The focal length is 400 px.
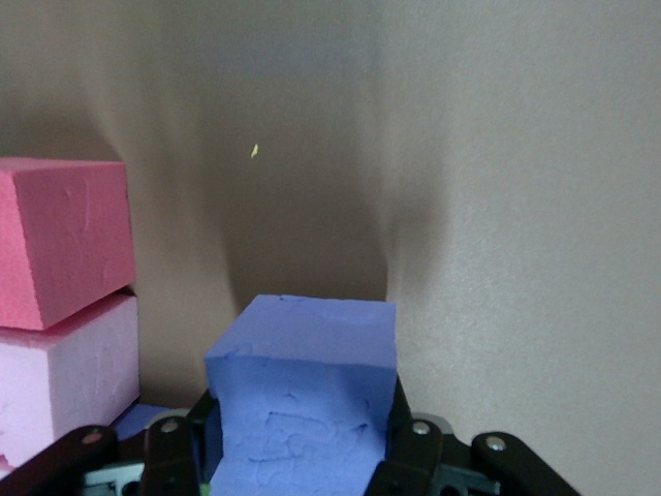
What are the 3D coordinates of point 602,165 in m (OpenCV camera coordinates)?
(0.109, -0.035, 0.161)

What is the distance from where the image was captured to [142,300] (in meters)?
0.207

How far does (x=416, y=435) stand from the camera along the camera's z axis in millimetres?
111

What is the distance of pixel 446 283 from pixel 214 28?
0.492 ft

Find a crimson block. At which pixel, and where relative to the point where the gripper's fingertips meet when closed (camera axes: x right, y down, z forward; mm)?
[63,239], offset (-96, -67, -8)

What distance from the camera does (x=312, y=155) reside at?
0.578 ft

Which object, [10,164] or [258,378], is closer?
[258,378]

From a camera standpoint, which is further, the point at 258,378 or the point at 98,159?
the point at 98,159

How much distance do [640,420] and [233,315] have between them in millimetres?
202

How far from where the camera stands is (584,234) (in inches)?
6.67

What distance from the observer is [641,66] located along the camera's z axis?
15.1cm

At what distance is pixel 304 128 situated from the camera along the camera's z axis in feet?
0.569

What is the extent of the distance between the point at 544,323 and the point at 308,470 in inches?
4.87

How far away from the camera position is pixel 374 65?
16.3 centimetres

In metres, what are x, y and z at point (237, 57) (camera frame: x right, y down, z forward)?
(-0.041, -0.083, 0.169)

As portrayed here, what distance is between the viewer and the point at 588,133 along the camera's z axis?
15.9 centimetres

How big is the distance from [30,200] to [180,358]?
0.353ft

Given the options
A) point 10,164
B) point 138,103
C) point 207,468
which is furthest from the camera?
point 138,103
